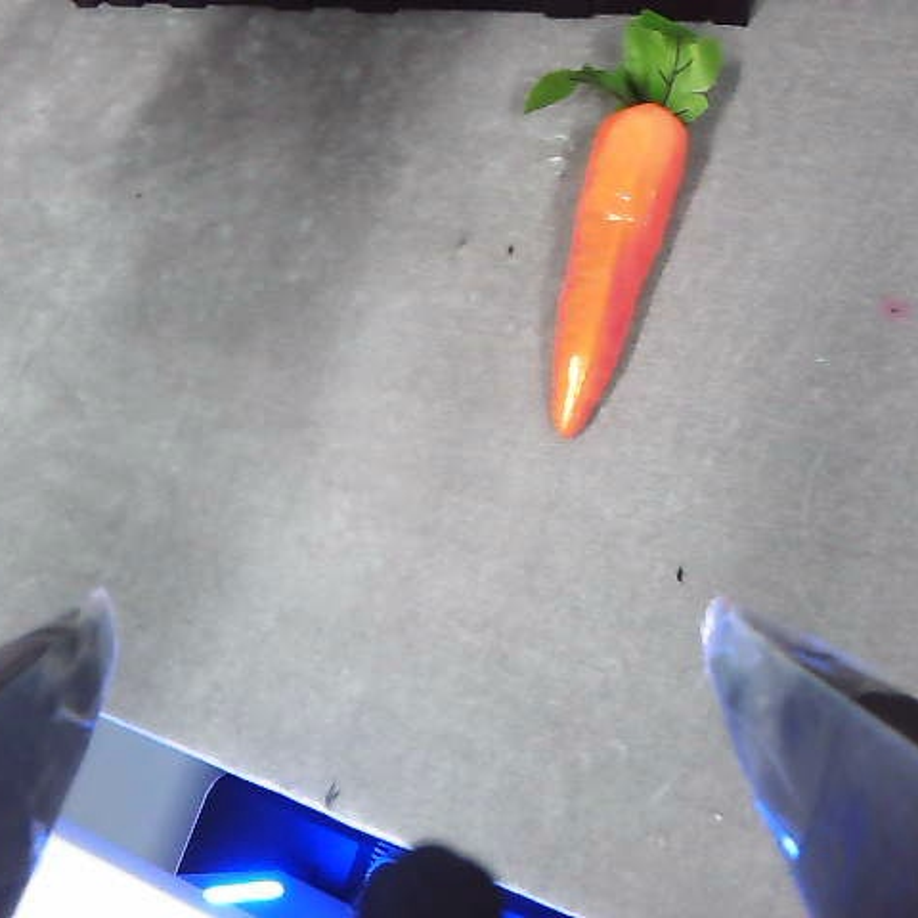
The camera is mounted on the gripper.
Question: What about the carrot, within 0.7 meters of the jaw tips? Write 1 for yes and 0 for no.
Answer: 1

